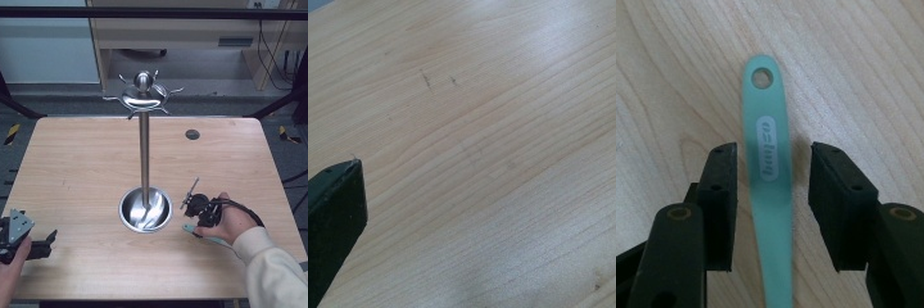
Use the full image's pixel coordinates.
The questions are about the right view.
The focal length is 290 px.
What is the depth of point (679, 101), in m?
0.115
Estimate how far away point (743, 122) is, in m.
0.111
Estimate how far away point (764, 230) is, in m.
0.117
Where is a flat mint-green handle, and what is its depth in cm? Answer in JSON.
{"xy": [767, 182], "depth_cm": 11.3}
